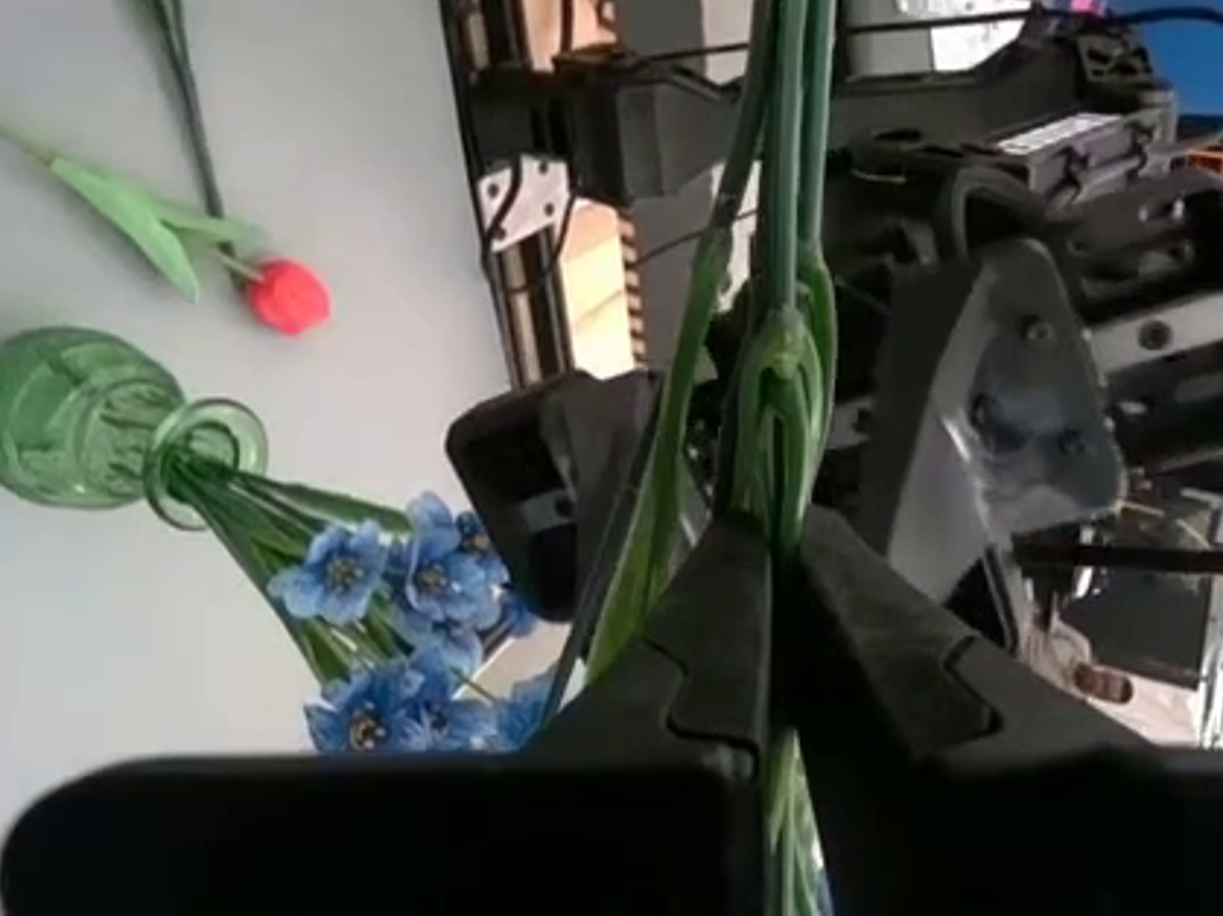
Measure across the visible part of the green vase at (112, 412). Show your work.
Actual size ≈ 7.0 cm
Edges: (96, 510), (124, 343)
Apparent size = √((124 - 96)² + (510 - 343)²) = 169 px
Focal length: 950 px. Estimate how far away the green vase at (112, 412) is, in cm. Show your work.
Distance = focal length · actual size / apparent size = 950 · 7.0 / 169 = 39.3 cm
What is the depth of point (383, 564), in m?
0.273
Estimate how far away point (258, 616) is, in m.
0.550
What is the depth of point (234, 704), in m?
0.545
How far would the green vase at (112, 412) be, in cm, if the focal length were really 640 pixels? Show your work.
Distance = focal length · actual size / apparent size = 640 · 7.0 / 169 = 26.5 cm
